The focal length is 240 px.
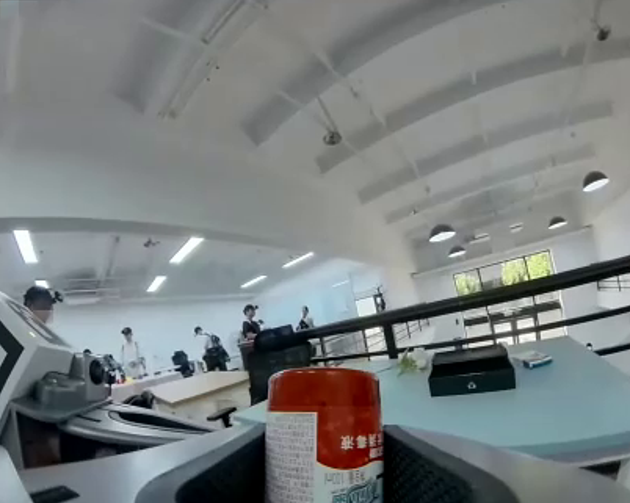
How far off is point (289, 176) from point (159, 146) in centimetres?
194.8

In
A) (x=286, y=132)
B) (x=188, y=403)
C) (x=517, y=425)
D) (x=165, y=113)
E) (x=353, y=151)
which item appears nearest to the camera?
(x=517, y=425)

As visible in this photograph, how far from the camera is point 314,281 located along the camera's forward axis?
6.262 m

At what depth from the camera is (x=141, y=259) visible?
14.623 ft

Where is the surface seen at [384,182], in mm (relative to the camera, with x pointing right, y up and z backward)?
(1411, 1458, -4845)

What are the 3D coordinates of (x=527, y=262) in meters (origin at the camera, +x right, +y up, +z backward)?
(5.727, 0.004, -5.128)

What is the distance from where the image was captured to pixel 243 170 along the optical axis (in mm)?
3130

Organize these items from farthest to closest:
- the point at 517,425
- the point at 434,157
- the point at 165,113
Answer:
the point at 434,157 → the point at 165,113 → the point at 517,425

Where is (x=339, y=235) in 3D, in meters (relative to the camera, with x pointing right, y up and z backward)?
(0.442, 0.294, -4.403)

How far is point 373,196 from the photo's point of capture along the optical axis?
5023 millimetres

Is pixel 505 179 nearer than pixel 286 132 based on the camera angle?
No

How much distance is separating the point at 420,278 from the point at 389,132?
4.238 m

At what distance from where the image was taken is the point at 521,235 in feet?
17.028

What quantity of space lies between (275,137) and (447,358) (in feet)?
10.976

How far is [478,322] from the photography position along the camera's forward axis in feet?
18.797

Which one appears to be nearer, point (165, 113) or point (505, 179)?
point (165, 113)

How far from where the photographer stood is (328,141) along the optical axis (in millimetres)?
2496

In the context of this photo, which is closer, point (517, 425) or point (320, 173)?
point (517, 425)

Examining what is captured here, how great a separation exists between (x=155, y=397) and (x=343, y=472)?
78.67 inches

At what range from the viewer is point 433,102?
10.199ft

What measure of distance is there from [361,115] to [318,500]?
3.850 meters

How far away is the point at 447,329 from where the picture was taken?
5.987 m

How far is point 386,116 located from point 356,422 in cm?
409.8
